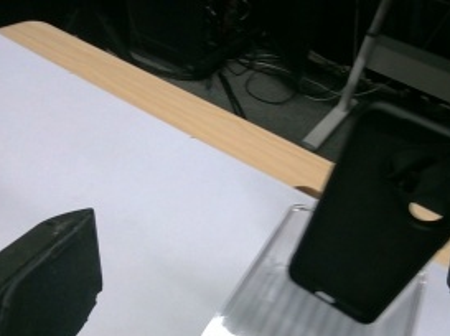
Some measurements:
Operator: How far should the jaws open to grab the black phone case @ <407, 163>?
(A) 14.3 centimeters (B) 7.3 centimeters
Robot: B
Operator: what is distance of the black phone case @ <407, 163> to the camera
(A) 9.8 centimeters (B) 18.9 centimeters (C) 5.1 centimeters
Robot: B
